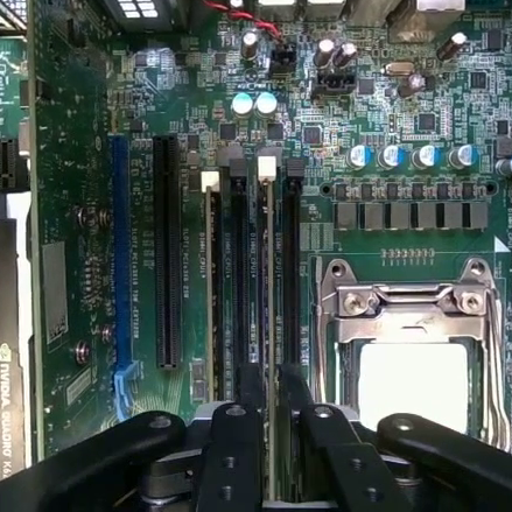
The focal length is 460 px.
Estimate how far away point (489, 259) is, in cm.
18.3
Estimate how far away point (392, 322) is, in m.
0.180
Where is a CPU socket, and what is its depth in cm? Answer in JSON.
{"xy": [411, 350], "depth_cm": 17.9}
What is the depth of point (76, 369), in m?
0.137
